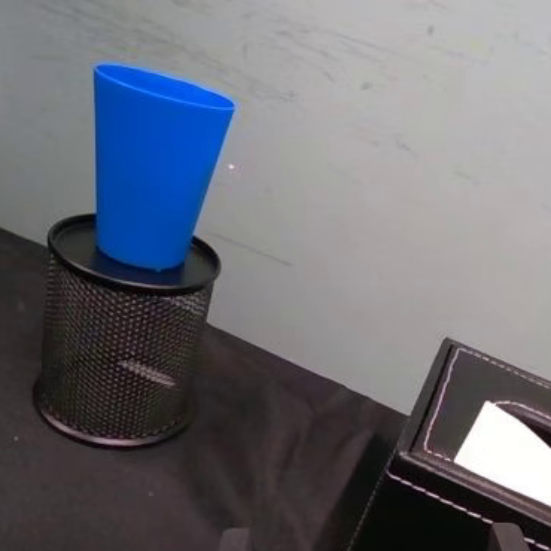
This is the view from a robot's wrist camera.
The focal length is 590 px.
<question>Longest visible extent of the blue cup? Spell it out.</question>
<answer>Nine centimetres.</answer>
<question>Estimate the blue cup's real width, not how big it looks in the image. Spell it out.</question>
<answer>Five centimetres.</answer>
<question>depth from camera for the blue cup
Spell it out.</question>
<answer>Twenty-four centimetres.</answer>
